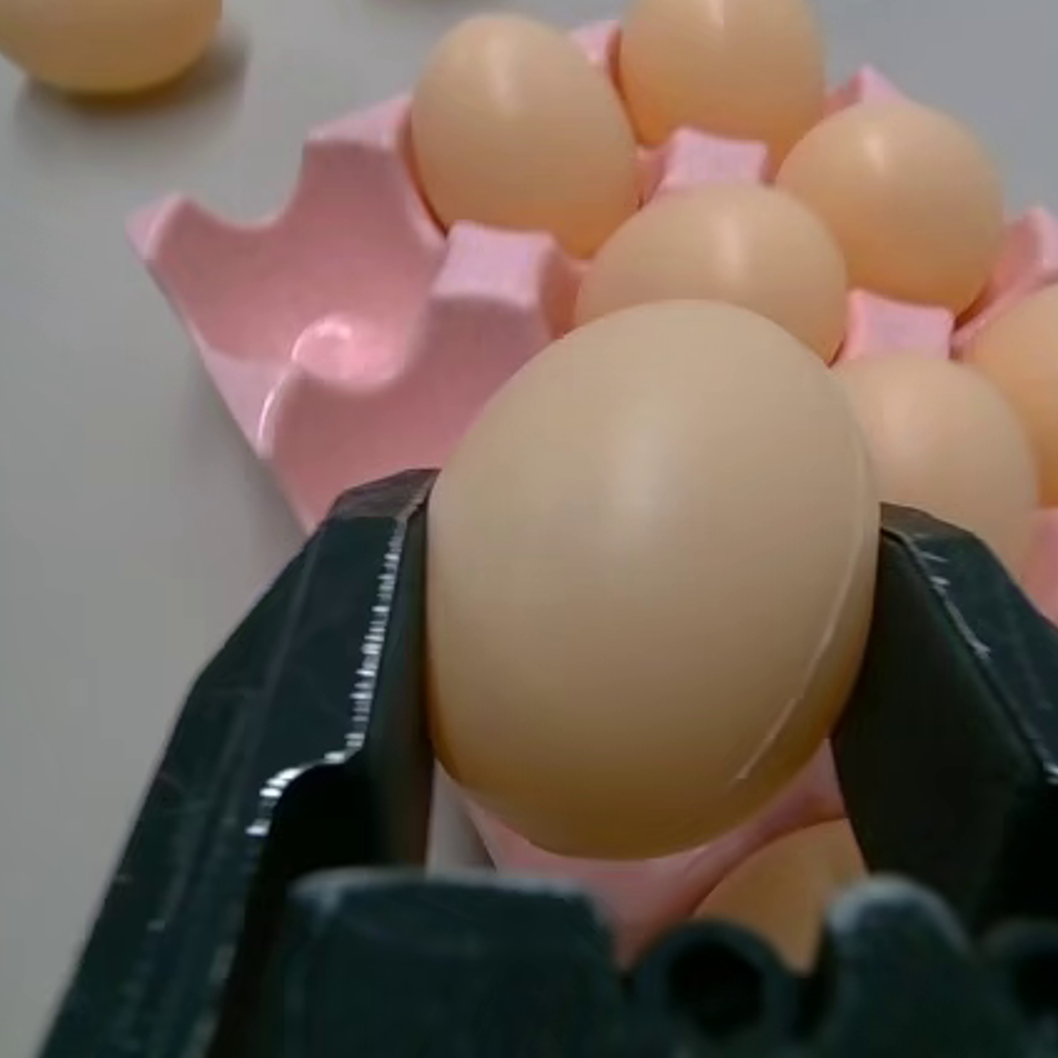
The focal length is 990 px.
Question: Let's figure out how wide the pale orange egg at pixel (652, 570) is.
Answer: 3.5 centimeters

